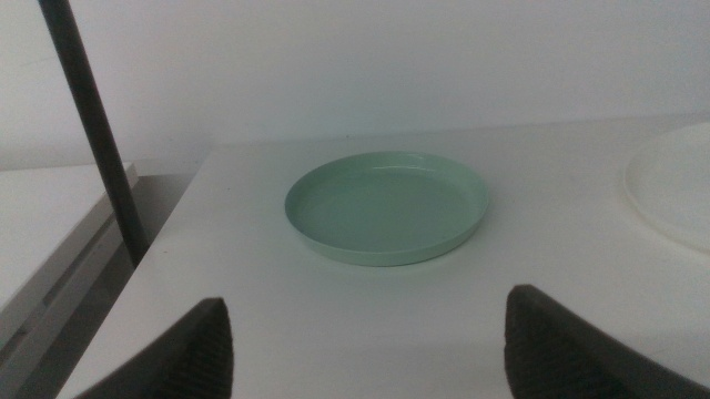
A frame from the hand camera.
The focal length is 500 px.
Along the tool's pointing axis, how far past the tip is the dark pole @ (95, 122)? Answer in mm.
about 292 mm

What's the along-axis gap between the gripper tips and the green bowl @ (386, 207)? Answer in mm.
about 349 mm

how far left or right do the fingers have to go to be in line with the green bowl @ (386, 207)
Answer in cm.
2.7 cm right

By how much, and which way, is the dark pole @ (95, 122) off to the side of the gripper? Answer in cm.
20.6 cm left

